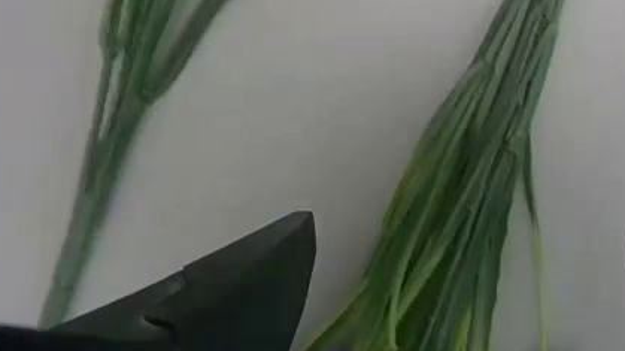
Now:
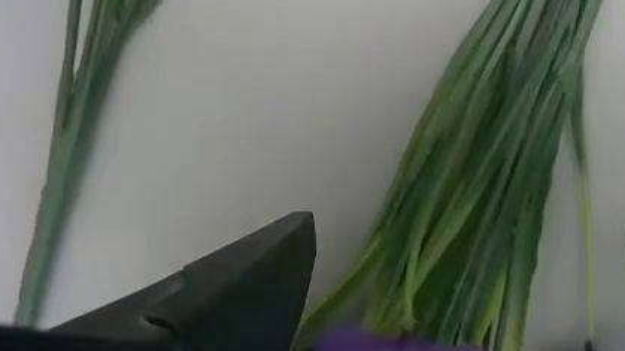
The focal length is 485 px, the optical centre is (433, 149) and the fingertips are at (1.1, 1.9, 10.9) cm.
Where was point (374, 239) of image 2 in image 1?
[361, 283]
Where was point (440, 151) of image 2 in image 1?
[417, 207]
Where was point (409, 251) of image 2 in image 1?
[391, 291]
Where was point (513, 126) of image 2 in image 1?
[475, 185]
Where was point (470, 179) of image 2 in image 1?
[441, 230]
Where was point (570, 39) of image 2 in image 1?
[518, 117]
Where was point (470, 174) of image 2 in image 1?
[440, 225]
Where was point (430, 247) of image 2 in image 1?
[408, 287]
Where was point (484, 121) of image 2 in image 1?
[451, 185]
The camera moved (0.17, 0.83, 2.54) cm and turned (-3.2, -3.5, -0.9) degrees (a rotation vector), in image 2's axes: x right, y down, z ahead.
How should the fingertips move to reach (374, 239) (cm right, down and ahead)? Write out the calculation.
In image 1: (361, 283)
Lens distortion: small
Without the rotation = (361, 283) rotated by (3.2, 3.5, 0.9) degrees = (390, 253)
Shift in x = 390 - 374 = 16 px
Pixels from centre = 390 - 433 = -43 px
Depth = (focal length * move right - pixels from centre * move ahead) / shift = (485 * 0.17 - (-43) * 2.54) / 16 = (82.45 - (-109.22)) / 16 = 191.67 / 16 = 12.0 cm
Right of the camera = (x - centre x) * depth / focal length = (374 - 433) * 12.0 / 485 = -1.5 cm
Down from the camera = (y - centre y) * depth / focal length = (239 - 149) * 12.0 / 485 = 2.2 cm
Offset = (right, down, depth) - fingertips = (-1.5, 2.2, 12.0) - (1.1, 1.9, 10.9) = (-2.6, 0.3, 1.1) cm
Would the fingertips close on that exact spot? maybe
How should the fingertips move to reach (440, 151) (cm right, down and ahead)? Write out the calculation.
In image 1: (417, 207)
Lens distortion: small
Without the rotation = (417, 207) rotated by (3.2, 3.5, 0.9) degrees = (446, 180)
Shift in y = 180 - 151 = 29 px
Pixels from centre = 180 - 149 = 31 px
Depth = (focal length * move down - pixels from centre * move ahead) / shift = (485 * 0.83 - 31 * 2.54) / 29 = (402.55 - 78.74) / 29 = 323.81 / 29 = 11.2 cm
Right of the camera = (x - centre x) * depth / focal length = (440 - 433) * 11.2 / 485 = 0.2 cm
Down from the camera = (y - centre y) * depth / focal length = (151 - 149) * 11.2 / 485 = 0.0 cm
Offset = (right, down, depth) - fingertips = (0.2, 0.0, 11.2) - (1.1, 1.9, 10.9) = (-0.9, -1.9, 0.3) cm
Would the fingertips close on that exact spot? maybe
